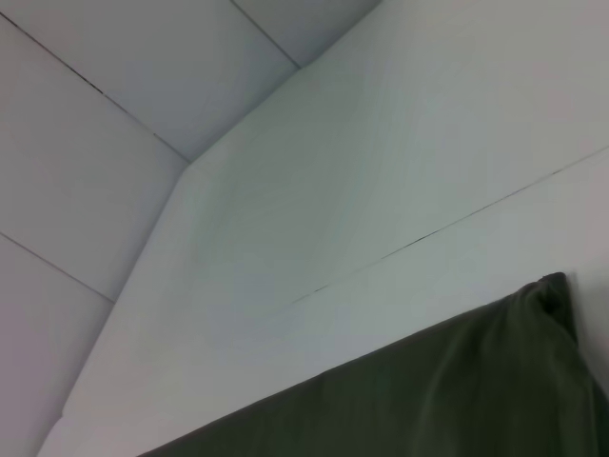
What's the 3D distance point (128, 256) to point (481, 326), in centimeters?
93.5 cm
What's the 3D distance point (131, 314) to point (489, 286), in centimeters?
70.9 cm
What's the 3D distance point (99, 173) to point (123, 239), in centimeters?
14.1 cm
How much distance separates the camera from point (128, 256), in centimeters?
113.4 cm
